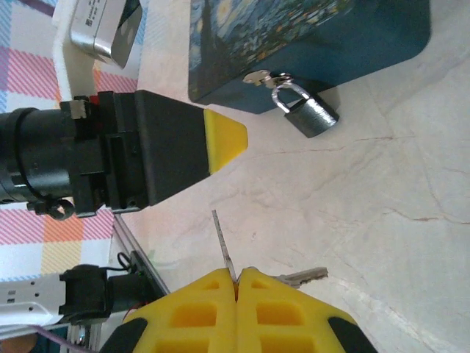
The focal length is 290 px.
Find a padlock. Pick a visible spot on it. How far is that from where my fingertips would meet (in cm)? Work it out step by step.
Where the fingertips would meet: at (236, 286), depth ≈ 9.3 cm
Padlock: at (311, 114), depth ≈ 21.2 cm
Ahead = object depth - fingertip depth = 21.2 - 9.3 = 11.9 cm
Right of the fingertips ≈ 5.7 cm
Down from the fingertips ≈ -8.2 cm
Total distance = sqrt(ahead^2 + right^2 + down^2) = sqrt(11.9^2 + 5.7^2 + (-8.2)^2) = 15.5 cm
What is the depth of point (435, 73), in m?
0.166
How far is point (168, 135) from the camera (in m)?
0.149
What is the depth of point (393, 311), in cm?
17.6
